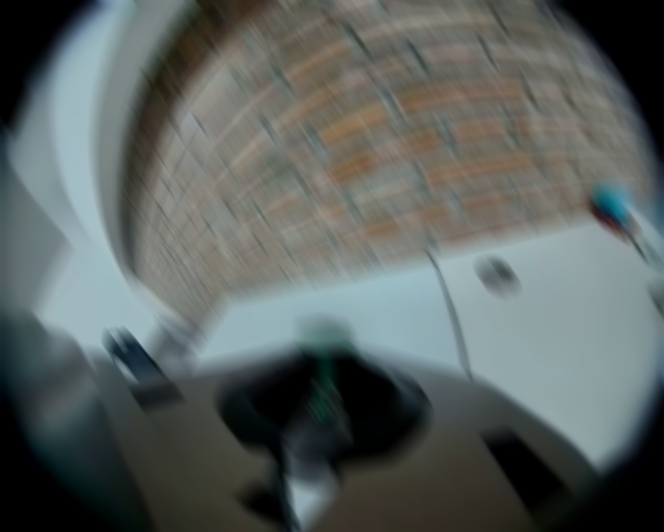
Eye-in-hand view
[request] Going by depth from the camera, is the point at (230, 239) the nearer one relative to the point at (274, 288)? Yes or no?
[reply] Yes
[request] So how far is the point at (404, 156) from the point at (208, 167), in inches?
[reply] 15.0 inches
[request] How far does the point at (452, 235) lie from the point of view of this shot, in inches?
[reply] 9.9 inches
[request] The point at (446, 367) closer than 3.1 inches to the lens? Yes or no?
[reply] No
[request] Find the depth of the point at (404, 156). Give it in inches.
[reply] 7.5 inches
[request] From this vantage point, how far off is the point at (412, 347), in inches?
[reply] 7.7 inches
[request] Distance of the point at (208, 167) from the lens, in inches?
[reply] 10.0 inches
